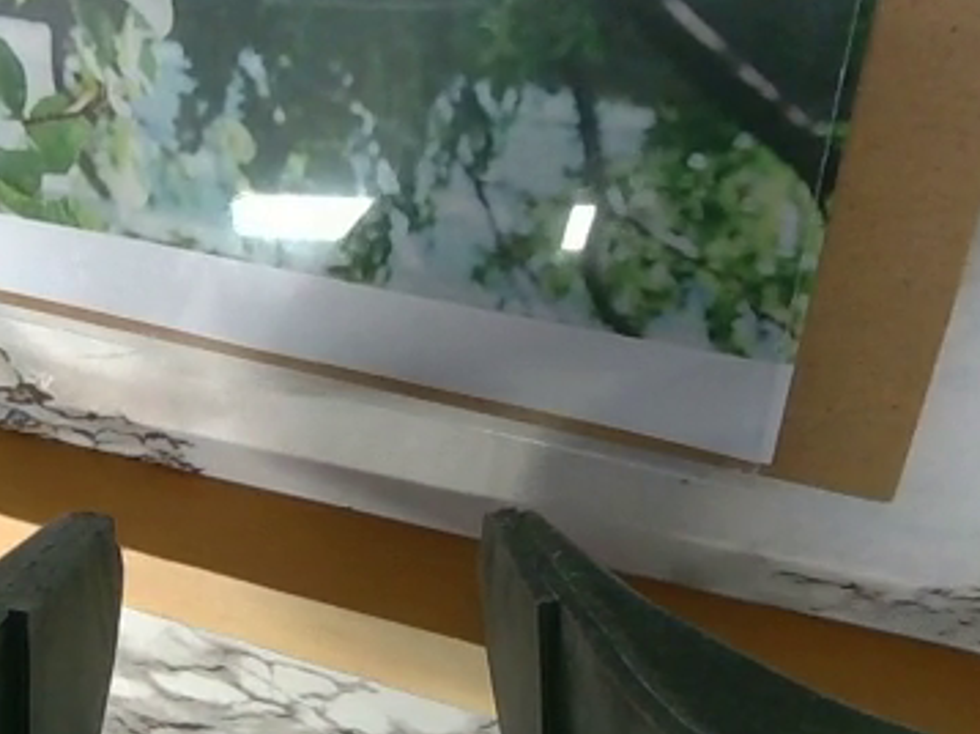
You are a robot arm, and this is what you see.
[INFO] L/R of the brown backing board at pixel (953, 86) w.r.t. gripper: Right
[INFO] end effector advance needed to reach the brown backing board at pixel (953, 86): 0.005m
